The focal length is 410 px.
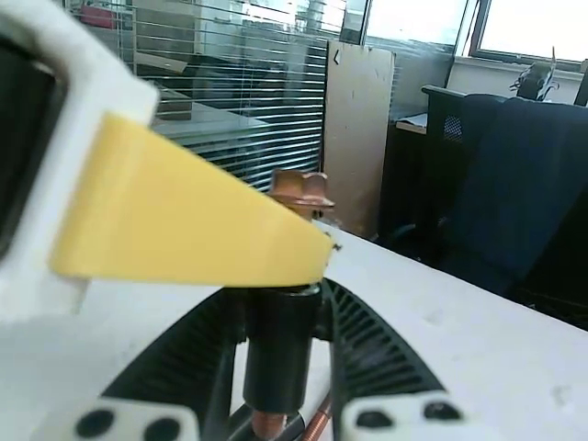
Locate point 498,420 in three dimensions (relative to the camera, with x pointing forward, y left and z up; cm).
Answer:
(29.1, -13.7, -14.0)

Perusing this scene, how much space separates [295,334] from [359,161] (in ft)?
4.010

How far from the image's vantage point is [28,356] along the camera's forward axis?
11.49 inches

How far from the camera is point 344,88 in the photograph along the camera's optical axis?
113.8 centimetres

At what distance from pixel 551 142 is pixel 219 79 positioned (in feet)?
2.541

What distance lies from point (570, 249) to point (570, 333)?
0.611 feet

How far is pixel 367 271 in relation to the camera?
0.460 metres

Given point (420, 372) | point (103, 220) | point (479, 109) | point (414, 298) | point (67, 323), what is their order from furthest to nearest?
point (479, 109) > point (414, 298) > point (67, 323) > point (420, 372) > point (103, 220)

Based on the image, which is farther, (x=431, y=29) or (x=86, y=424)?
(x=431, y=29)

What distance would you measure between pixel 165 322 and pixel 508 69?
227.2cm

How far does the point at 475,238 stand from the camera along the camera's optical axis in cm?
48.0

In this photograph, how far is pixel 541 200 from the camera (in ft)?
1.461

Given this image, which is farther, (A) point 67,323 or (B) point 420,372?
(A) point 67,323

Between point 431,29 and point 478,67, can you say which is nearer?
point 431,29

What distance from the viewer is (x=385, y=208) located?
154.6 centimetres

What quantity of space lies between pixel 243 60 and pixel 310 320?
103.6 cm

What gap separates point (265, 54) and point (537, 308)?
0.865 m

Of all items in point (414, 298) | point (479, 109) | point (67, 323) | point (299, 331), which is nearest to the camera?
point (299, 331)

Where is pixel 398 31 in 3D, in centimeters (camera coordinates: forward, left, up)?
(157.0, -36.1, 71.3)

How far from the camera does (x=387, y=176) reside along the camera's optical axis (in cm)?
152.8

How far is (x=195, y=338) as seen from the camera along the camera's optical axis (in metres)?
0.097

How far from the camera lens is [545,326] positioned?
402 millimetres

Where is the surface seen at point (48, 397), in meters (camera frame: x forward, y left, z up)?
(0.262, 0.161, -0.112)
